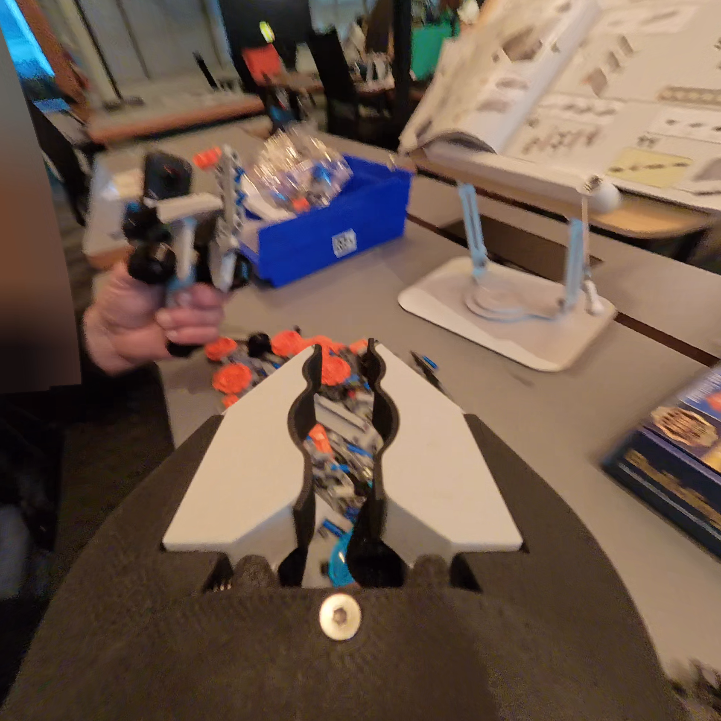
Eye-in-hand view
In three-dimensional space, how far apart are the spot at (494, 534) and the spot at (716, 142)? 30.9 centimeters.
What's the z-distance of the spot at (106, 529) from the camera? 6.0 centimeters.
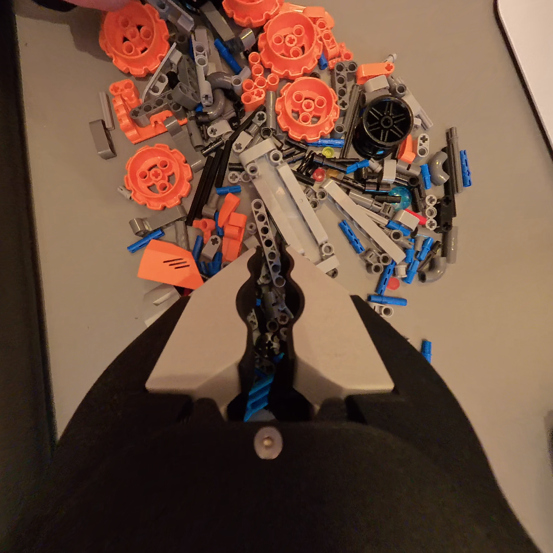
In three-dimensional space, how far apart are the spot at (63, 366) and the spot at (176, 188)? 13.3 centimeters.
What's the z-distance of the spot at (357, 200) from the camera? 15.8 centimeters.
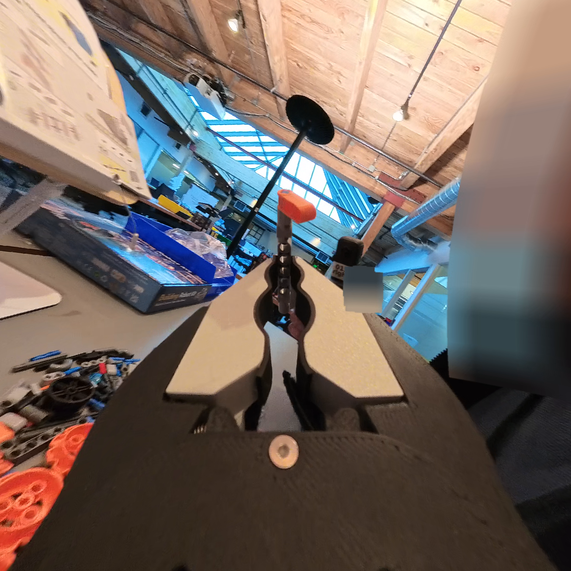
In three-dimensional space, how far apart are the spot at (416, 33) and the spot at (52, 384)? 353.1 centimeters.
What's the z-distance of the spot at (416, 33) from the camera? 227.3 centimeters.
